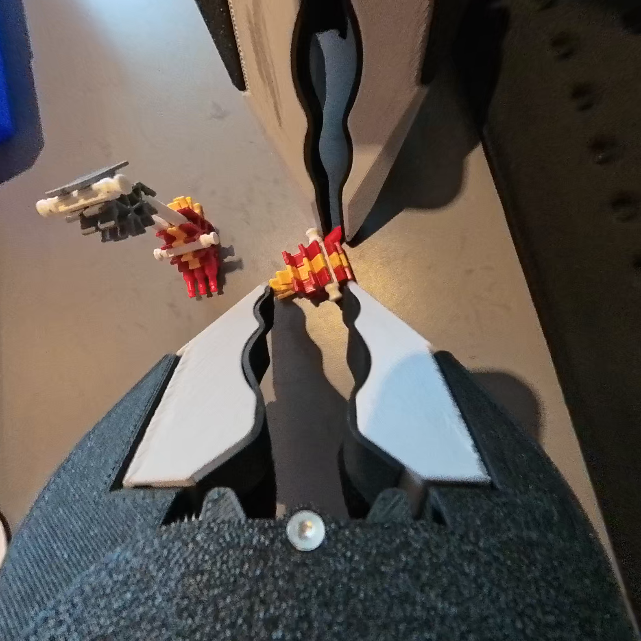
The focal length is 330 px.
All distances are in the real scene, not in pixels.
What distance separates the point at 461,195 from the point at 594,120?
0.156 feet

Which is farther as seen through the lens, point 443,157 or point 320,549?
point 443,157

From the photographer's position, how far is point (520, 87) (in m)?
0.127

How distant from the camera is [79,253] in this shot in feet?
0.626

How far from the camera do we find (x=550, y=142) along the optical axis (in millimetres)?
123

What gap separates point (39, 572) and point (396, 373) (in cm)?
7.7

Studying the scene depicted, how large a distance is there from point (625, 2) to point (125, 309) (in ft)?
0.824

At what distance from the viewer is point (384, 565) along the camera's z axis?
4.8cm

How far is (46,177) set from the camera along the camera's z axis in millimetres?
201

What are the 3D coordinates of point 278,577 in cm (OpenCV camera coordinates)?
(-0.6, 3.6, 4.6)

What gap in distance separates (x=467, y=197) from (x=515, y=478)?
12.2 cm

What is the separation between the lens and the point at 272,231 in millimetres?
165

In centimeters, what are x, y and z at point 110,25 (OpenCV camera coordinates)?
(-13.0, -18.3, 19.9)

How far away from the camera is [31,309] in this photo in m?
0.195

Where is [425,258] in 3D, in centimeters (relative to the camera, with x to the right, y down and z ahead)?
(4.7, -2.8, 14.8)

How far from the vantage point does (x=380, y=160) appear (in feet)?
0.393

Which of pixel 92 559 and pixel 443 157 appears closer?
pixel 92 559

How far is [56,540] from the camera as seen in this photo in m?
0.053

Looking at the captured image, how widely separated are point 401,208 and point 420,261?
1.05 inches

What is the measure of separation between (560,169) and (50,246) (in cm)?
26.4
